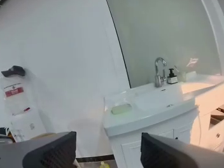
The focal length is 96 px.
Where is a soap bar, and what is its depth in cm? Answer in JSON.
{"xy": [121, 109], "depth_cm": 59.6}
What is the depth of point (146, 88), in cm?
85.4
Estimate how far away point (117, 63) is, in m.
0.869
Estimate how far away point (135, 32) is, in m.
0.963
